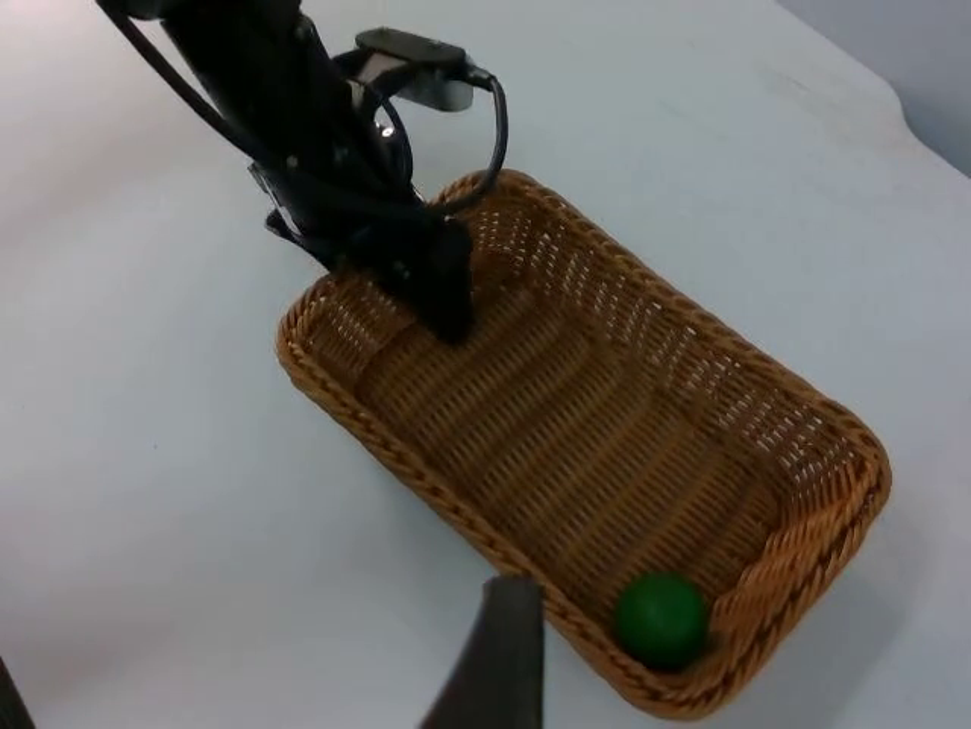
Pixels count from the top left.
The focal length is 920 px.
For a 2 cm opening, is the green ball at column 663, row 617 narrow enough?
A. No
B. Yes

A. No

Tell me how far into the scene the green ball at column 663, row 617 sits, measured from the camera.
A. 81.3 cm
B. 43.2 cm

B. 43.2 cm

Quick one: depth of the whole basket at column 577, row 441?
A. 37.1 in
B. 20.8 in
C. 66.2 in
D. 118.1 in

B. 20.8 in

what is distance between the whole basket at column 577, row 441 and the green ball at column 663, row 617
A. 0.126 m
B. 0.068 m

A. 0.126 m

